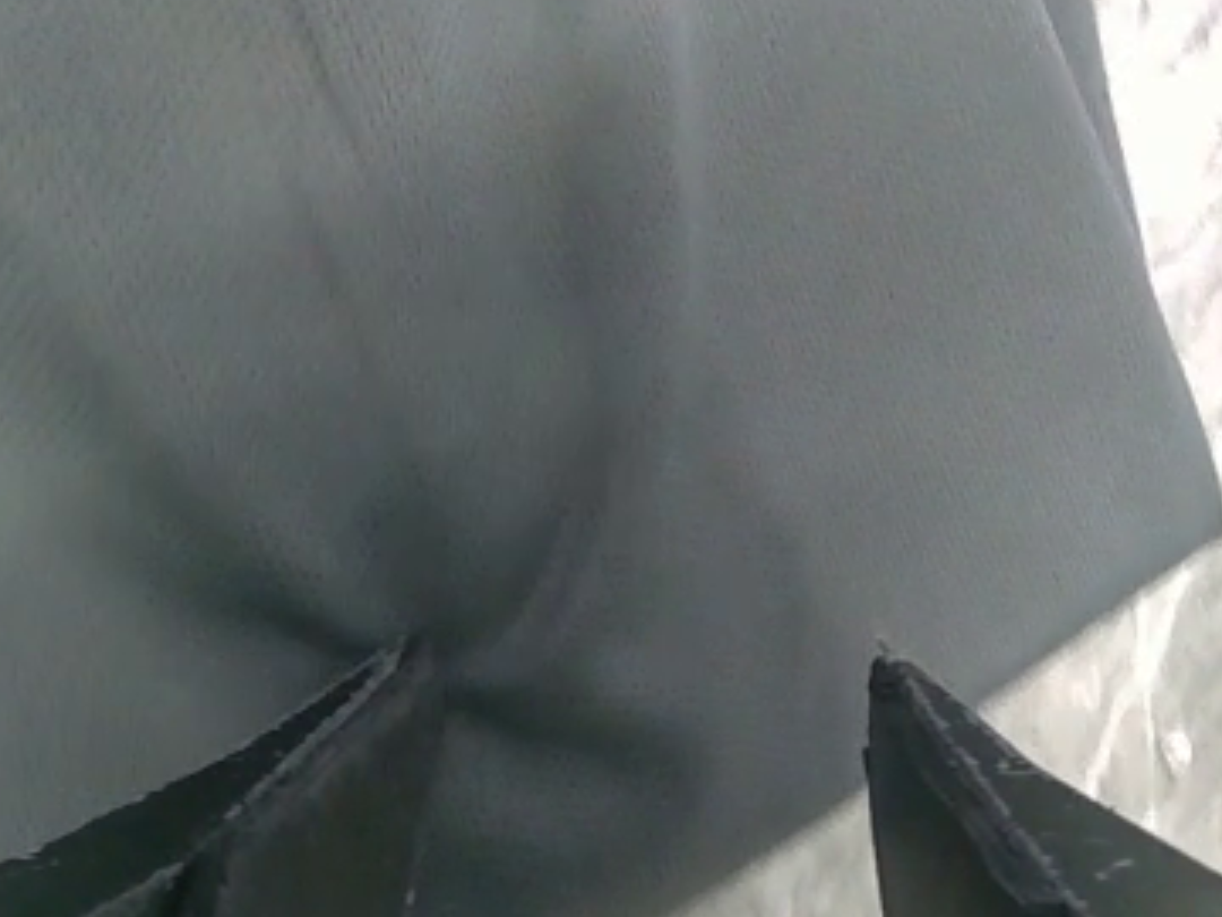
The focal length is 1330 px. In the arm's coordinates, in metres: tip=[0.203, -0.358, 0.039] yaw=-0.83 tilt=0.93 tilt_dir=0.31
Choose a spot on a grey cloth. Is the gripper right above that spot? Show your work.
Grey cloth: pixel (273, 191)
Where the gripper would land: (596, 663)
Gap right in the image ~ -0.038 m
Gap up in the image ~ 0.054 m
Image right, in the arm's axes = (cos(yaw), sin(yaw)) = (cos(-0.83), sin(-0.83)) = (0.675, -0.738)
Image up, in the arm's axes = (-sin(yaw), cos(yaw)) = (0.738, 0.675)
Move = gap right * image right + gap up * image up = -0.038 * (0.675, -0.738) + 0.054 * (0.738, 0.675) = (0.014, 0.064) m
Goal = tip + move = (0.203, -0.358) + (0.014, 0.064) = (0.217, -0.294) m
Distance to move = sqrt(0.014**2 + 0.064**2) = 0.066 m
Lined up (within 0.02 m)? 0.066 >= 0.02, so no
